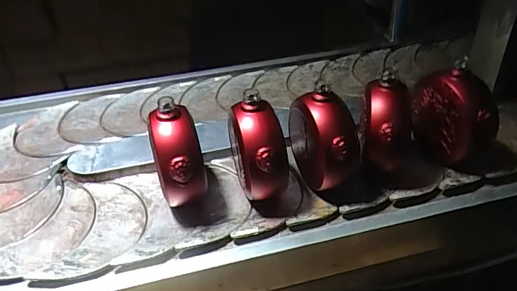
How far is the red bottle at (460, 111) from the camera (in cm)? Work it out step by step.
Edges: (430, 73), (476, 153)
Physical span ≈ 13.8 cm
Span in pixels = √((476 − 430)² + (153 − 73)²) = 92 px
Focal length ≈ 420 px
Depth = focal length × physical span / span in pixels = 420 × 13.8 / 92 = 63.0 cm
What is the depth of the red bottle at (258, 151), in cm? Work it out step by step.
Edges: (246, 89), (270, 197)
Physical span ≈ 15.6 cm
Span in pixels = √((270 − 246)² + (197 − 89)²) = 111 px
Depth = focal length × physical span / span in pixels = 420 × 15.6 / 111 = 59.0 cm
